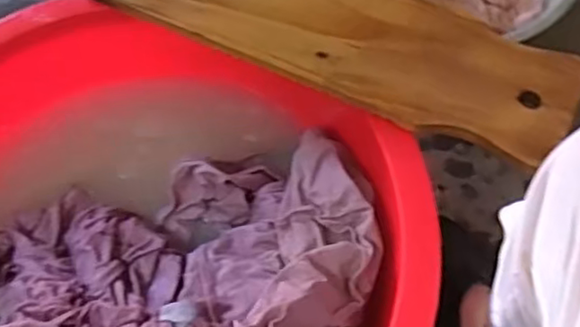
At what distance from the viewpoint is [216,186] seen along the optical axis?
0.81 m

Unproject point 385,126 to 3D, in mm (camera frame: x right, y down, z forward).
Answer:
(104, -41, 714)

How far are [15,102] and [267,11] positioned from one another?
0.36 m

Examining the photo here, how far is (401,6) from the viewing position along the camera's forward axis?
30.04 inches

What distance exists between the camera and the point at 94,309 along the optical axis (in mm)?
685

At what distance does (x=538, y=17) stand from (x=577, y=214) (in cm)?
55.1

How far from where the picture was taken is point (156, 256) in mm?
779

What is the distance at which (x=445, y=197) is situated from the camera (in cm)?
87.5

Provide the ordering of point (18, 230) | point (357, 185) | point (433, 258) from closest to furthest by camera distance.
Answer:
point (433, 258)
point (357, 185)
point (18, 230)

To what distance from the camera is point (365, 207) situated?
71.5cm

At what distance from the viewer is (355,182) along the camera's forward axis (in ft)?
2.39

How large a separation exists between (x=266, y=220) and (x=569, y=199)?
0.41 m

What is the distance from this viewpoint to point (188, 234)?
0.83 metres

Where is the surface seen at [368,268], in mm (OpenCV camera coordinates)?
(83, 110, 695)

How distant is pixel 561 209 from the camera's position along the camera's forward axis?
0.42m

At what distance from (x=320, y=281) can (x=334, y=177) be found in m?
0.14

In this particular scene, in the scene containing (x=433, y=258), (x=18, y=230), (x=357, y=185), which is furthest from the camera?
(x=18, y=230)

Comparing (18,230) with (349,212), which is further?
(18,230)

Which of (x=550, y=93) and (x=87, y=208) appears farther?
(x=87, y=208)

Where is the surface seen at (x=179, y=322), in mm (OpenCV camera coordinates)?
(-110, 157, 658)

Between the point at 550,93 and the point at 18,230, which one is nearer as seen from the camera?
the point at 550,93

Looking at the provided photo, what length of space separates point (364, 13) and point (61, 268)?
46.0 centimetres

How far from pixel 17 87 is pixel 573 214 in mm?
713
